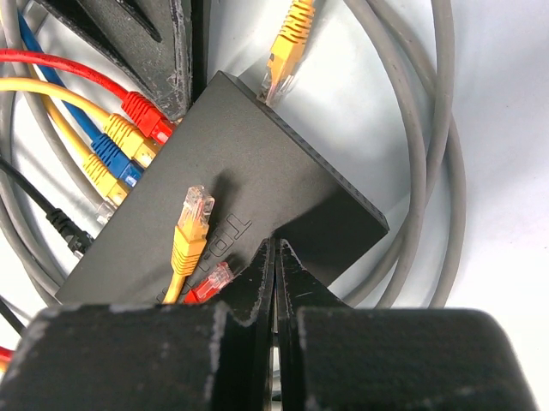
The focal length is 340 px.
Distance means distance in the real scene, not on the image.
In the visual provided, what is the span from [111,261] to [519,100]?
233 millimetres

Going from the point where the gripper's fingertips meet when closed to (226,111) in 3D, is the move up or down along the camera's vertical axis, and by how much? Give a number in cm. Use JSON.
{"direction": "up", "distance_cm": 5.7}

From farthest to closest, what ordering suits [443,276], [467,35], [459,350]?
[443,276] > [467,35] > [459,350]

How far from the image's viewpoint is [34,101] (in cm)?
19.4

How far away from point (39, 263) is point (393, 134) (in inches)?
9.86

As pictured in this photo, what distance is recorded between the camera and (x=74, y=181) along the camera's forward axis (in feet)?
0.68

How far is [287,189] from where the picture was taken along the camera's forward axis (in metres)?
0.17

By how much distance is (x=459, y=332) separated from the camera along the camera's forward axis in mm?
32

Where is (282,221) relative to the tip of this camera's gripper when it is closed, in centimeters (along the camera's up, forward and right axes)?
(0.4, 1.9, 0.3)

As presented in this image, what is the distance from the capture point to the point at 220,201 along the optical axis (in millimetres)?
172

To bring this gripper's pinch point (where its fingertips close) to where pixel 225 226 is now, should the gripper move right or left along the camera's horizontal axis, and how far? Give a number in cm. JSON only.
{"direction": "left", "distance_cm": 2.7}

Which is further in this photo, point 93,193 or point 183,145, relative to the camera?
point 93,193

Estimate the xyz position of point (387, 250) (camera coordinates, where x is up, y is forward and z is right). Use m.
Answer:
(-0.029, 0.180, 0.058)

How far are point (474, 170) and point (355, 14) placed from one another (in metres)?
0.10

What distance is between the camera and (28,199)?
228mm

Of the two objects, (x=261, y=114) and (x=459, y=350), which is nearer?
(x=459, y=350)

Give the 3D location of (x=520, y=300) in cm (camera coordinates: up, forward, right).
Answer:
(-5.8, 17.7, 13.0)

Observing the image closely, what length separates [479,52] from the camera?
155mm

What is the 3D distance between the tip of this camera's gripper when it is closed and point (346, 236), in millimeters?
37

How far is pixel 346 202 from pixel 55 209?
18.6 cm

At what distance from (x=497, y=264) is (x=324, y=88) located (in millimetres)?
131

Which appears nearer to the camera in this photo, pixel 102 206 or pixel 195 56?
pixel 195 56

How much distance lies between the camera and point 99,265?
20.1 centimetres

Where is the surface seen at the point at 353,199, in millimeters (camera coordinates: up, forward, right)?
(-2, 159, 35)

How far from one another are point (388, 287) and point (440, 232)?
1.61 inches

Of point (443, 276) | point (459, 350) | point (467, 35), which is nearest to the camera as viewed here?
point (459, 350)

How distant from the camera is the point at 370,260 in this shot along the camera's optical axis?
18.6 centimetres
